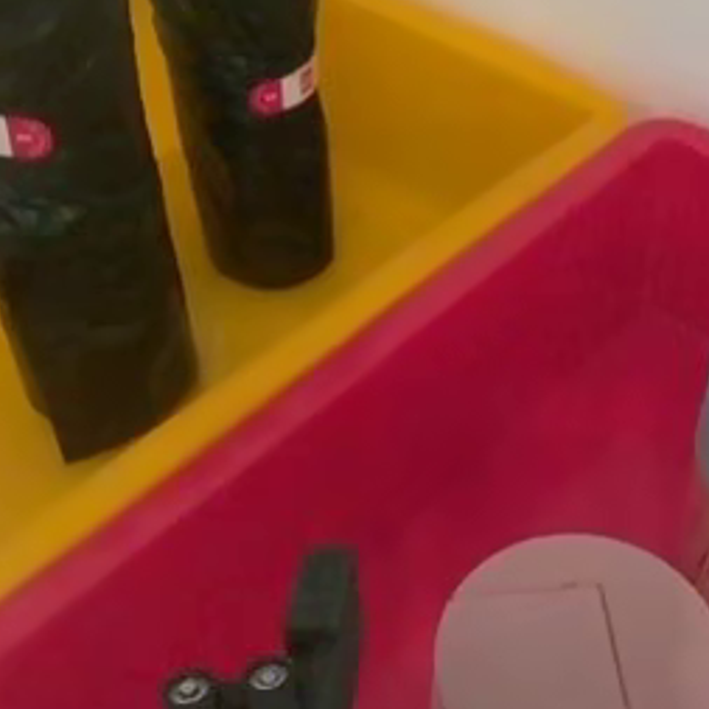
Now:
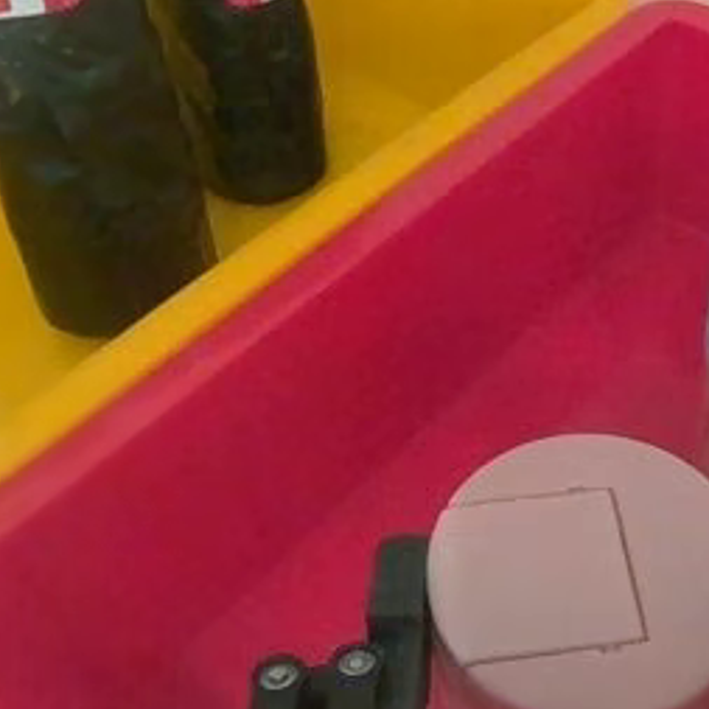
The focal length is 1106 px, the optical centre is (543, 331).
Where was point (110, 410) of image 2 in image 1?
[151, 496]
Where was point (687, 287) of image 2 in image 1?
[671, 383]
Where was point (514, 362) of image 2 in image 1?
[509, 451]
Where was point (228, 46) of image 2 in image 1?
[249, 147]
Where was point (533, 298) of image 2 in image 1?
[529, 391]
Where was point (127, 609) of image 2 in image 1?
[152, 681]
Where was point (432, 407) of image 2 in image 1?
[433, 492]
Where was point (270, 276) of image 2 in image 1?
[297, 372]
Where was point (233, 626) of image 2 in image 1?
hidden
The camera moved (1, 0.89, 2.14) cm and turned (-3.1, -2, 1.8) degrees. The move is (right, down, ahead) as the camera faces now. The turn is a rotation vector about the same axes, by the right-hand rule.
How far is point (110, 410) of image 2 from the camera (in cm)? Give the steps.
Same point in image 1: (151, 496)
Lens distortion: small
Without the rotation = (151, 496) rotated by (3.1, 2, -1.8) degrees = (201, 445)
Parallax in x = 201 - 110 = 91 px
Pixels from centre = 201 - 543 = -342 px
Depth = (focal length * move right - pixels from centre * move ahead) / parallax = (1106 * 1 - (-342) * 2.14) / 91 = (1106 - (-731.88)) / 91 = 1837.88 / 91 = 20.2 cm
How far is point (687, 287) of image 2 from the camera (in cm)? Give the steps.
Same point in image 1: (671, 383)
Lens distortion: small
Without the rotation = (671, 383) rotated by (3.1, 2, -1.8) degrees = (711, 319)
Parallax in y = 319 - 287 = 32 px
Pixels from centre = 319 - 331 = -12 px
Depth = (focal length * move down - pixels from centre * move ahead) / parallax = (1106 * 0.89 - (-12) * 2.14) / 32 = (984.34 - (-25.68)) / 32 = 1010.02 / 32 = 31.6 cm
